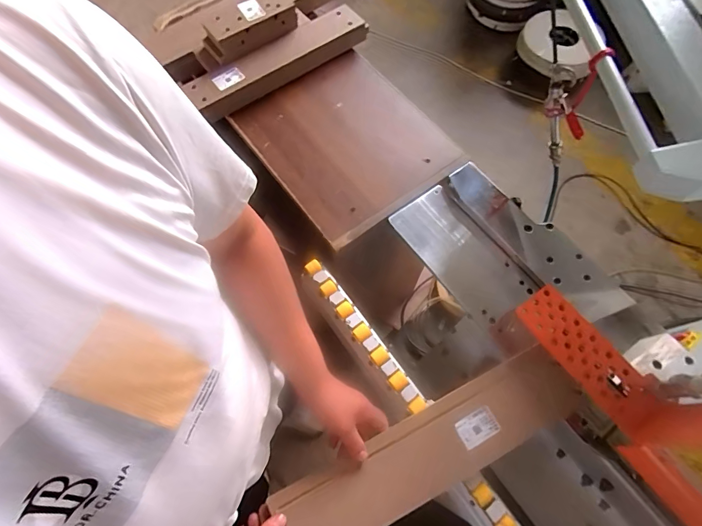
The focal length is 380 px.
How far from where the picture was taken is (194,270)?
28.7 centimetres

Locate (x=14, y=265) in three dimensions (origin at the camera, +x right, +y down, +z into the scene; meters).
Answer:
(-0.156, 0.001, 0.177)

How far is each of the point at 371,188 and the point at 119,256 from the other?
0.586 m

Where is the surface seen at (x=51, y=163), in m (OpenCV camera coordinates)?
(-0.155, -0.052, 0.198)

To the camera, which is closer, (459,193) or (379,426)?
(379,426)

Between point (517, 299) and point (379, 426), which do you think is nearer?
point (379, 426)

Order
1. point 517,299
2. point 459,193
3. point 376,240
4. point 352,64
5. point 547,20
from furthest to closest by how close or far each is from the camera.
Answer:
1. point 547,20
2. point 376,240
3. point 352,64
4. point 459,193
5. point 517,299

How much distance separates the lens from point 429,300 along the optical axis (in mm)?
1589

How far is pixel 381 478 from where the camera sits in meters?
0.552

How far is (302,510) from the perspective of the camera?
545mm

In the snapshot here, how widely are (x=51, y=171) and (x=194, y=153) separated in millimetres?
115

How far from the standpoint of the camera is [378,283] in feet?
5.225

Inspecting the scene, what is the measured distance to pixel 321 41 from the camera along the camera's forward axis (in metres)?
0.888

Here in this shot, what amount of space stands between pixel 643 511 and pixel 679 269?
157.2 cm

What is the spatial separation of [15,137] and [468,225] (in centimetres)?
67.9

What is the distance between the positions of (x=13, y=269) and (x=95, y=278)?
0.038 meters

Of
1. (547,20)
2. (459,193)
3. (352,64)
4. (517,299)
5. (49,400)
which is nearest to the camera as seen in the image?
(49,400)

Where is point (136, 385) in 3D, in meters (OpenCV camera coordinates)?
(-0.132, 0.075, 0.235)

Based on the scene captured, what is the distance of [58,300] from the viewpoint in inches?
7.60

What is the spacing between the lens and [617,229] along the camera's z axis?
6.000 ft

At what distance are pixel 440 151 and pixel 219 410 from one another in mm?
664

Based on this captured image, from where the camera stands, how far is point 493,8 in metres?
2.286

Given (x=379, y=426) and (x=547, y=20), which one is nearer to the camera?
(x=379, y=426)
